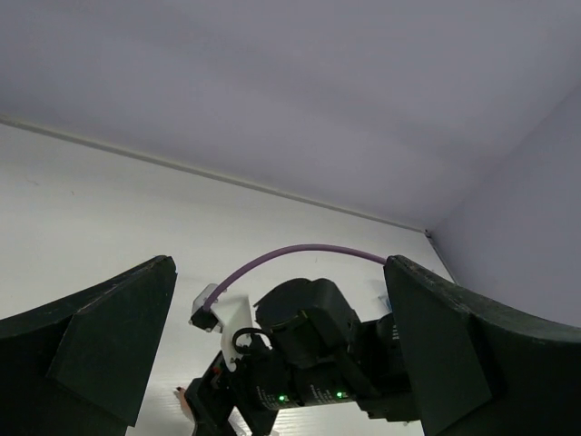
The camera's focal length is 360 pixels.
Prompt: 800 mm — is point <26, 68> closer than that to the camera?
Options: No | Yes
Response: Yes

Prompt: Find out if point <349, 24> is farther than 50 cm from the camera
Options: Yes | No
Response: Yes

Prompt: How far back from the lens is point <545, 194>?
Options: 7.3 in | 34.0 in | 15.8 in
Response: 34.0 in

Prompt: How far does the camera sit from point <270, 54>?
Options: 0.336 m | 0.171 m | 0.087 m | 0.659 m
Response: 0.659 m

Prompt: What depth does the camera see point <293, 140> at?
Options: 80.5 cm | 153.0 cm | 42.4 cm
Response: 80.5 cm

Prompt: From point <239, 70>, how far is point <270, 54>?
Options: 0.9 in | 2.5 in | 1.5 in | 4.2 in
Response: 2.5 in

